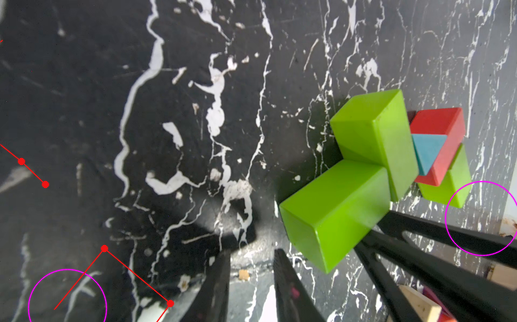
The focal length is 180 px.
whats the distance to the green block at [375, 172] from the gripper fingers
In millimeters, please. 80 millimeters
